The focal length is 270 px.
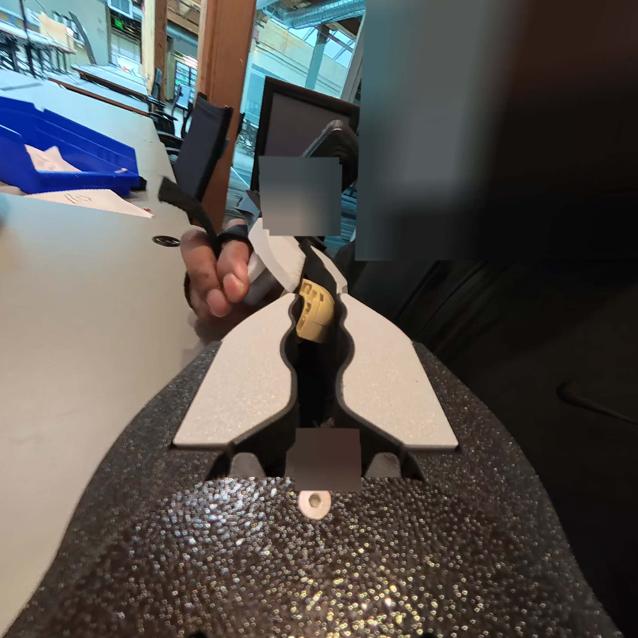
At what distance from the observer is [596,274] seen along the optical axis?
159 millimetres

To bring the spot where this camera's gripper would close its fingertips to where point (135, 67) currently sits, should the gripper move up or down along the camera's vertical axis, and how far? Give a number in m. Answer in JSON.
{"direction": "up", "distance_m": 4.268}

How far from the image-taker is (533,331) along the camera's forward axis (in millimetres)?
172

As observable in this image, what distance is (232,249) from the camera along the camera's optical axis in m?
0.166

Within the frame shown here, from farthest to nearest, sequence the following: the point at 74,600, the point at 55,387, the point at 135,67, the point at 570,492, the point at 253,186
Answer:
the point at 135,67, the point at 253,186, the point at 55,387, the point at 570,492, the point at 74,600

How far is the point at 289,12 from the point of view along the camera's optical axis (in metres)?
4.304

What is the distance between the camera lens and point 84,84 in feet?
9.186

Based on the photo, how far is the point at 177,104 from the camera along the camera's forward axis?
3.807 m

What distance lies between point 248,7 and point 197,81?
0.348m

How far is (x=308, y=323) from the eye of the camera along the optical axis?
4.58 inches

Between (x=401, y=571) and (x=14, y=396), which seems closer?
(x=401, y=571)

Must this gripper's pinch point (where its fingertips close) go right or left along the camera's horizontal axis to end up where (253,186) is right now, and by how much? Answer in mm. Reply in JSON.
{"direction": "left", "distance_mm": 166}

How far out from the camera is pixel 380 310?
27.5 centimetres

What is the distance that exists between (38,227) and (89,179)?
32.4cm

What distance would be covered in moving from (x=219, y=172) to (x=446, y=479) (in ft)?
5.173

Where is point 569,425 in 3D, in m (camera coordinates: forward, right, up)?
(0.147, 0.138, -0.059)

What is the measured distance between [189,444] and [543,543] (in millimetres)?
72

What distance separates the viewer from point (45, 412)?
15.4 cm

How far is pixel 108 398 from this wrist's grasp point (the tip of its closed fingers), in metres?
0.150

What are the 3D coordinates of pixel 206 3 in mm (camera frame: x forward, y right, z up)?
(1045, -439, 1232)

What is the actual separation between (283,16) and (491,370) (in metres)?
6.612

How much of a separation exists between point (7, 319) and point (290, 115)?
68.6 cm

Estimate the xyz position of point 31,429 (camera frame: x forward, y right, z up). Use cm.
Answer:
(14.5, -15.5, -6.0)

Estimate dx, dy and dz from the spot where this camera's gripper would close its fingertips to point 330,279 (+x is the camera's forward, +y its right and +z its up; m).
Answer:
(0.017, 0.008, 0.012)

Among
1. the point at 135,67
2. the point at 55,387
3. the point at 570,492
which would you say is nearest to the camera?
the point at 570,492

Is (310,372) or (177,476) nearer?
(177,476)

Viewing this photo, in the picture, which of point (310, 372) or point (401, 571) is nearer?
point (401, 571)
